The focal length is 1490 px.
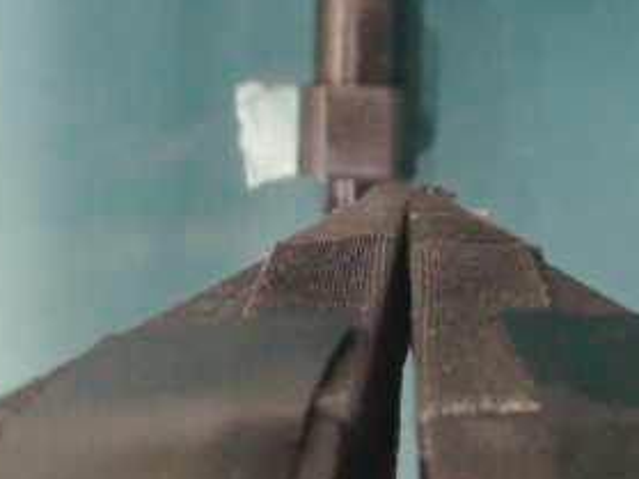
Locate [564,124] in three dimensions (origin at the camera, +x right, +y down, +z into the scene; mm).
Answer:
(41, -19, 245)

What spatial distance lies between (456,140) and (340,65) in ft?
0.09

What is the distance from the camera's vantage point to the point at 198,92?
0.24m

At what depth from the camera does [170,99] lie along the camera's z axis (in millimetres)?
243

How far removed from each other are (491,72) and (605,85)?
0.063 ft

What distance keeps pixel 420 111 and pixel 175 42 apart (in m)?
0.04

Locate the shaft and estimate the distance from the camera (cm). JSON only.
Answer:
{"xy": [353, 24], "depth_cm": 23.1}

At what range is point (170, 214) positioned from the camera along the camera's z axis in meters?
0.25

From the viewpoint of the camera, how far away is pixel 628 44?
242mm

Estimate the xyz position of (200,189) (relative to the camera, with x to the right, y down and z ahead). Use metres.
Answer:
(-0.019, -0.008, 0.246)

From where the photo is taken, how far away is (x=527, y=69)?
0.797 feet

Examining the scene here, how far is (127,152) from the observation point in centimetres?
24.5

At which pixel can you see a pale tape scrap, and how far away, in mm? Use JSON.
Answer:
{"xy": [264, 129], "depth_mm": 244}

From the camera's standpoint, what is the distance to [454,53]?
24.2cm

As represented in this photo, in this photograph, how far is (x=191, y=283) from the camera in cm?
24.9
